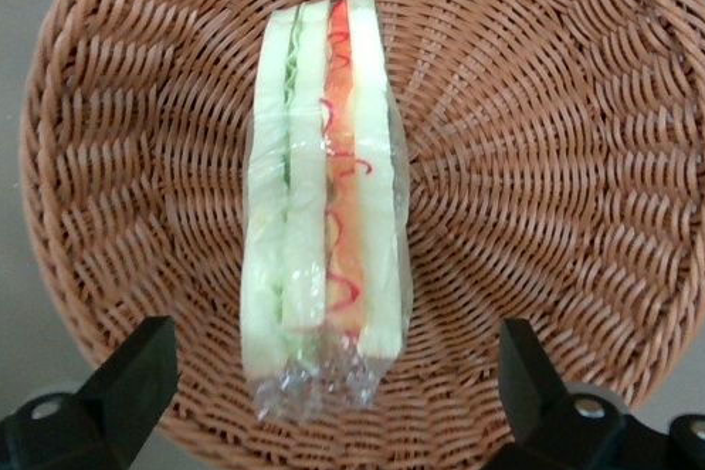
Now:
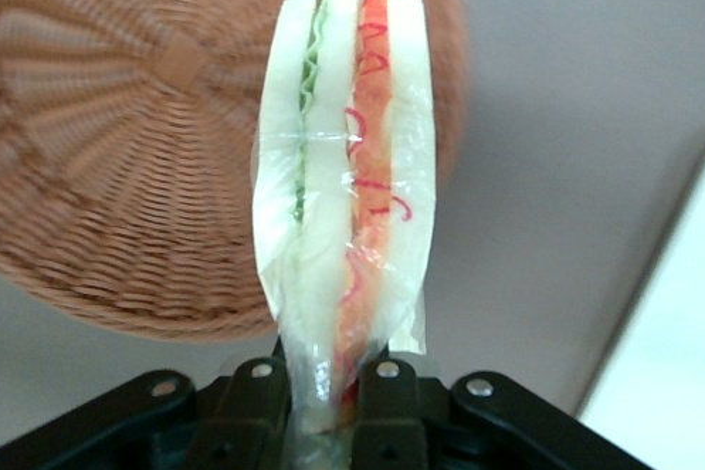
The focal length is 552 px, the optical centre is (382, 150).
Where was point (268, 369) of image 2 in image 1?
on the gripper
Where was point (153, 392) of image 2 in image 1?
on the gripper
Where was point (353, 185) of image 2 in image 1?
moved
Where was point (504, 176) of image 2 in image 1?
hidden
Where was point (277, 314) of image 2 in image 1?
moved
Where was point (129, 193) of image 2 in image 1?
hidden
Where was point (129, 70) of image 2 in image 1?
hidden
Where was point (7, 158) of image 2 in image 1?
[143, 245]
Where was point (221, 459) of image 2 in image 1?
on the gripper
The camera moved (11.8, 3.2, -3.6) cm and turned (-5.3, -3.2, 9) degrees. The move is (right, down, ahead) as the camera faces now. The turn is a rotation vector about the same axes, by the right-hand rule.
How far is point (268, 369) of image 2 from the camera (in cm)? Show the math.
Match in image 1: it moves with the camera, so can't triangulate
Estimated depth ~ 11.7 cm
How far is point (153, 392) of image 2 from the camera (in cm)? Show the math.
Match in image 1: it moves with the camera, so can't triangulate
Estimated depth ~ 10.6 cm
